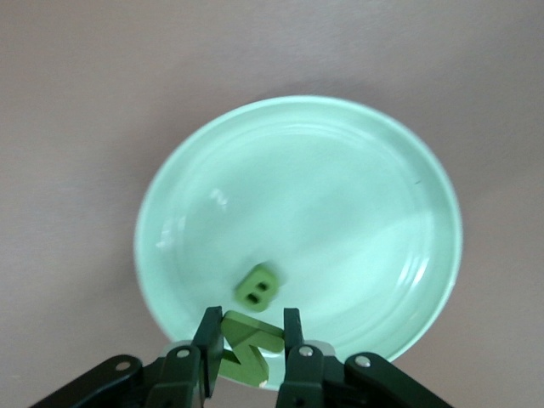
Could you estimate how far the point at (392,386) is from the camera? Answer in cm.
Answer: 9.5 cm from the camera.
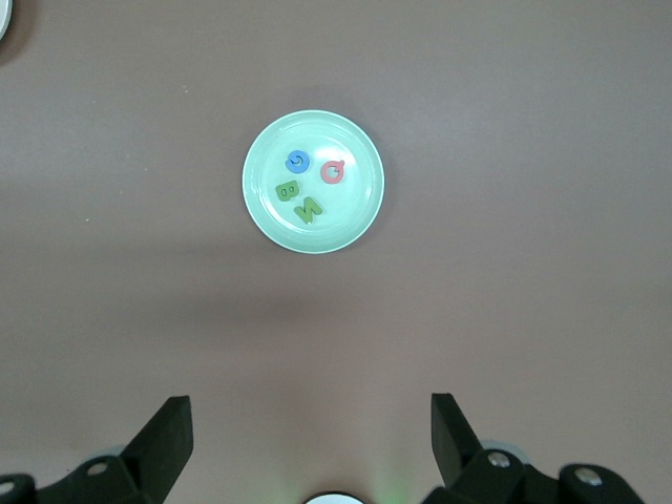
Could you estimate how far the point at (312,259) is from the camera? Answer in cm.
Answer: 61.4 cm from the camera.
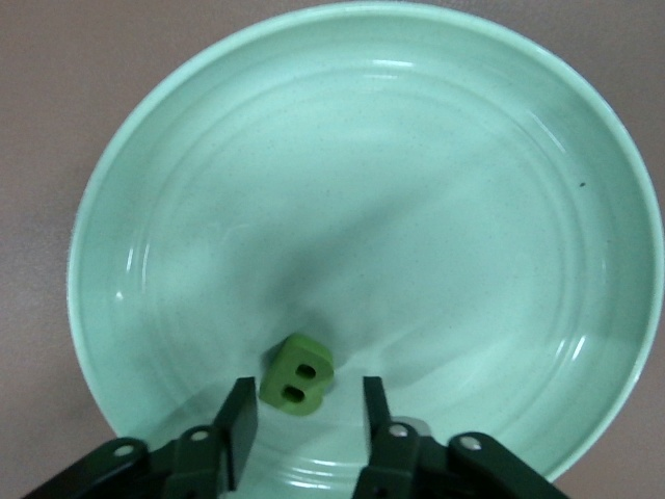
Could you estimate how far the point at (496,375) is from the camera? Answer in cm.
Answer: 16.8 cm from the camera.
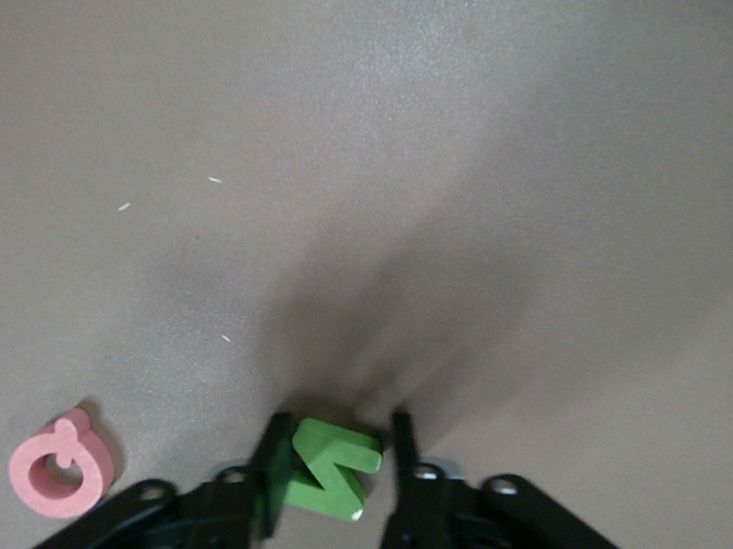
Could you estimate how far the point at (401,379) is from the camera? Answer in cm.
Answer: 15.3 cm from the camera.
